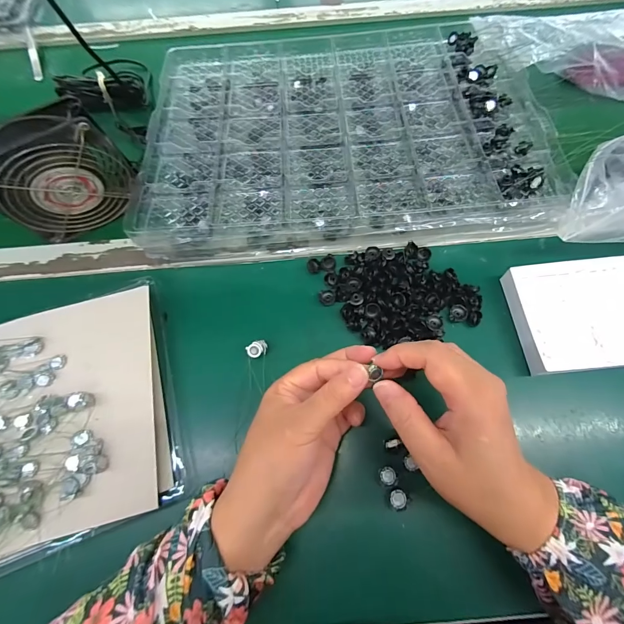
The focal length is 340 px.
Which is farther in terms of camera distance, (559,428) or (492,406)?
(559,428)

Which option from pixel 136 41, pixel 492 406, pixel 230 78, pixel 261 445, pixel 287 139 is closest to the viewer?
pixel 492 406

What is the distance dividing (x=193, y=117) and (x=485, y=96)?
1.162 feet

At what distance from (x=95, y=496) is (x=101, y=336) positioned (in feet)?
0.417

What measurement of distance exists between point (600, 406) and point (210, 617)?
32.4 cm

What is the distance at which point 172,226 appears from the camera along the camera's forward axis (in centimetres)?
34.1

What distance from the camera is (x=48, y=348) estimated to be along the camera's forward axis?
0.336 m

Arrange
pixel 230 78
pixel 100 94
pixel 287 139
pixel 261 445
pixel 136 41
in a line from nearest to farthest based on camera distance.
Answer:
1. pixel 261 445
2. pixel 287 139
3. pixel 230 78
4. pixel 100 94
5. pixel 136 41

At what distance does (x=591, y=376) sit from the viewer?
0.929 feet

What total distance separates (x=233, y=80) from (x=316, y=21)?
0.749ft

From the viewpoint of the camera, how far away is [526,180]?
0.305m

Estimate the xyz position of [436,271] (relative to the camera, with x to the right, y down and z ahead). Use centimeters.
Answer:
(13.0, -4.3, 33.3)

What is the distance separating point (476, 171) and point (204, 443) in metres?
0.376

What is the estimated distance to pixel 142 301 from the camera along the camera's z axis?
0.335m

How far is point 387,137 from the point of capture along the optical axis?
1.212 feet

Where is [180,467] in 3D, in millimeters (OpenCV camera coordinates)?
(-105, 125, 305)

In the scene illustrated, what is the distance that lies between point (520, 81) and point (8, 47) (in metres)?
0.840

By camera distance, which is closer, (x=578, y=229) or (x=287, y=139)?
(x=578, y=229)

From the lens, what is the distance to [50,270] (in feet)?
1.289

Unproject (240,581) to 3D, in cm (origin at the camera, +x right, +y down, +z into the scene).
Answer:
(-3.8, 14.9, 21.0)

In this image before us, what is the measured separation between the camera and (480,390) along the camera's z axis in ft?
0.617

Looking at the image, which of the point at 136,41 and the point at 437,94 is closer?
the point at 437,94

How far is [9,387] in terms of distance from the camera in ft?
1.066
